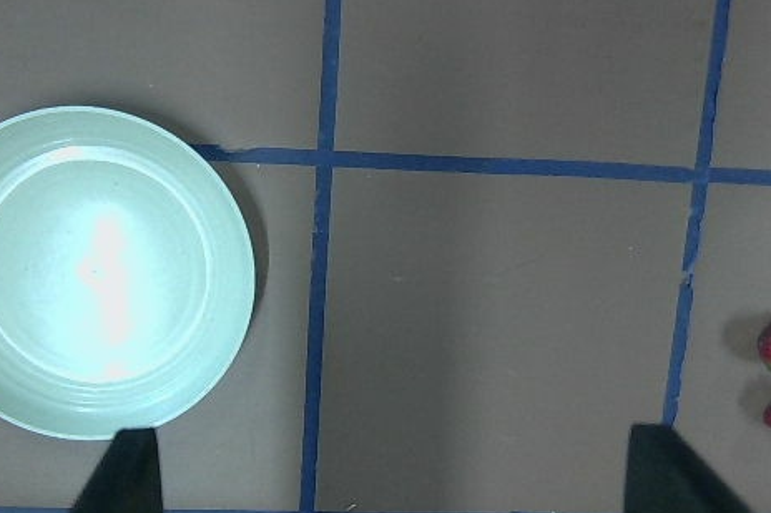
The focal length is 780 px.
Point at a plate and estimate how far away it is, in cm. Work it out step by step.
Position in the image: (82, 273)
Edges: (83, 107), (83, 439)
Size in pixels = 439 - 107 = 332 px
Actual size: about 19.7 cm
Depth = focal length * actual size / size in pixels = 780 * 19.7 / 332 = 46.3 cm
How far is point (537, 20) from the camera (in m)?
0.463
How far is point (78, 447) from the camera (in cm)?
49.2
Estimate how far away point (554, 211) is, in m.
0.485
